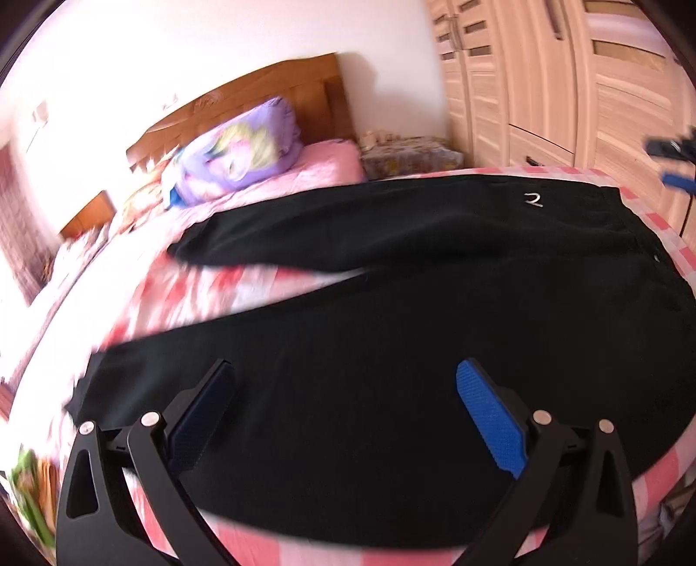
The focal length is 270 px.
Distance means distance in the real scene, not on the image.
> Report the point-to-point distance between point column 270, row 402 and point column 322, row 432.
roughly 61 millimetres
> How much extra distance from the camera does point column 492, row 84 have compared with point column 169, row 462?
722 millimetres farther.
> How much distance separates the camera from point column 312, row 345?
Estimated at 262 millimetres.
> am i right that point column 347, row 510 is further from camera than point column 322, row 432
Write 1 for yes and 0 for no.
0
